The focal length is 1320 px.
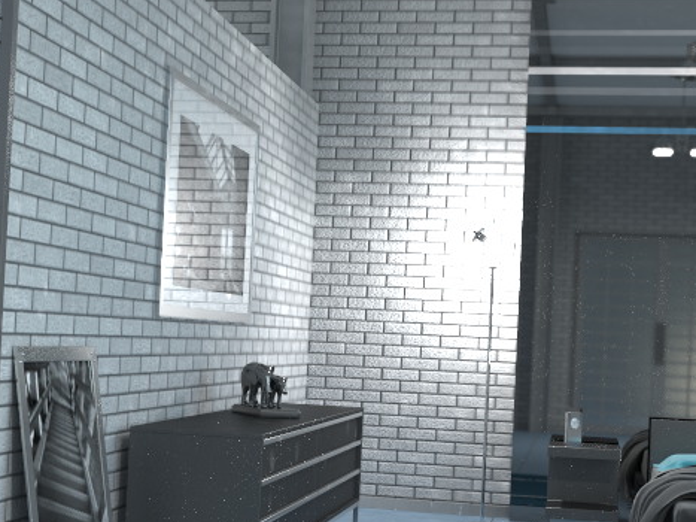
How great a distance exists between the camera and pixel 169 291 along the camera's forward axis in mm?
5418

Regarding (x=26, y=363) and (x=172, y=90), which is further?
(x=172, y=90)

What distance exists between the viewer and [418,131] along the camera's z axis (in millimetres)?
8247

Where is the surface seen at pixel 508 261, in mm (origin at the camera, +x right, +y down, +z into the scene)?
(918, 6, 7586)

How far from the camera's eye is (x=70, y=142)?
4383 millimetres

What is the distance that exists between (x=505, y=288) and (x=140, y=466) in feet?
12.2

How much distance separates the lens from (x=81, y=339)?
452cm

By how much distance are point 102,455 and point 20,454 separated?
0.54 metres

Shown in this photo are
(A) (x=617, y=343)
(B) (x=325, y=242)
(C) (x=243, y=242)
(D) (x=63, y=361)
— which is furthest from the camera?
(B) (x=325, y=242)

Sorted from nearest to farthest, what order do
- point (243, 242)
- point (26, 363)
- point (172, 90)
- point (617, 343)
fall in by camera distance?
1. point (26, 363)
2. point (172, 90)
3. point (243, 242)
4. point (617, 343)

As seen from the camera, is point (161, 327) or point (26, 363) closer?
point (26, 363)

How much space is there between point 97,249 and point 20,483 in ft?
3.12

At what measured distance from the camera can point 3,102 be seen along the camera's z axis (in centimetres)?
390

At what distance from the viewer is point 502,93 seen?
8.17 meters

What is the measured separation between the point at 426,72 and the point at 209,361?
2.94 m

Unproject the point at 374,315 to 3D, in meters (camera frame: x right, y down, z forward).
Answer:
(0.17, 0.34, 8.22)

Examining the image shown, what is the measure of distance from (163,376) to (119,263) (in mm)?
724

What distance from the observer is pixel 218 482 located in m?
4.81

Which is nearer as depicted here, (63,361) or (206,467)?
(63,361)

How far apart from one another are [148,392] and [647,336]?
3.59 metres

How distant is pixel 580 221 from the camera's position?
7.89 metres

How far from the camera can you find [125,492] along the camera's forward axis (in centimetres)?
502

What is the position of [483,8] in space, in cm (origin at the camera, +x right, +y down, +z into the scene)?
(83, -155, 823)
